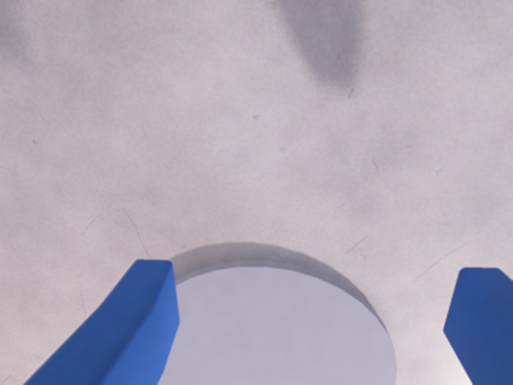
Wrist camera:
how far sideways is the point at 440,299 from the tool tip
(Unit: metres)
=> right by 0.049 metres
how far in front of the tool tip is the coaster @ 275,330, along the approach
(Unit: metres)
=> approx. 0.028 metres
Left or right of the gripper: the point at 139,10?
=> left
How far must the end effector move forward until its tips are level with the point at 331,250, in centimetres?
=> approx. 3.1 centimetres
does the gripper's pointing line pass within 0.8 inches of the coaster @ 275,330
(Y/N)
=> N
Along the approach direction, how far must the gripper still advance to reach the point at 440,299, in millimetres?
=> approx. 30 millimetres
